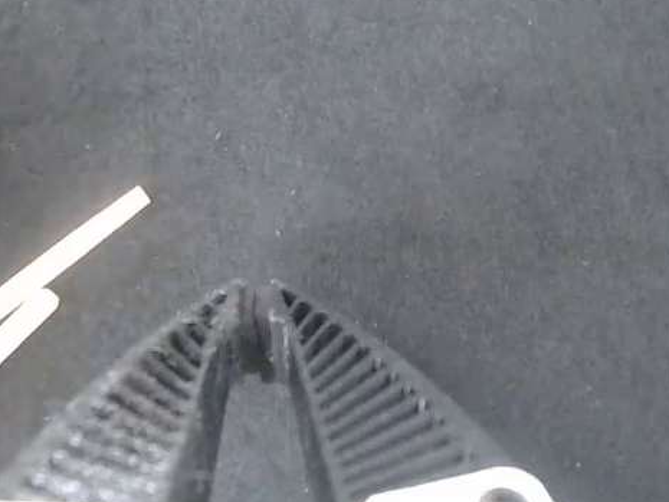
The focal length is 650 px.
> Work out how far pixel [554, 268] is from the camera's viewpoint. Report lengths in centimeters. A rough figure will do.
It's 15 cm away.
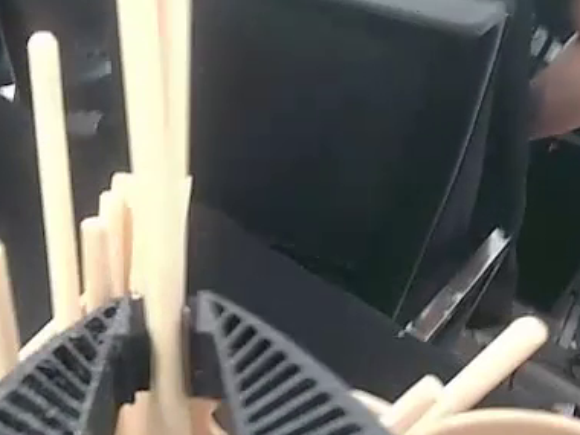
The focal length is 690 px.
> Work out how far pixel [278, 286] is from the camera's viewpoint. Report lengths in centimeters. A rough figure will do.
It's 39 cm away.
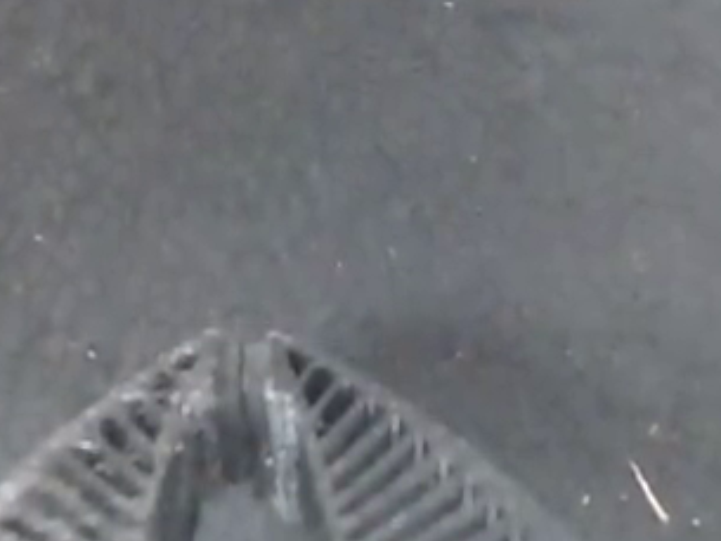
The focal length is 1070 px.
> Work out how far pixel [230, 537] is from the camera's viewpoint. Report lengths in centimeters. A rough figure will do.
It's 15 cm away.
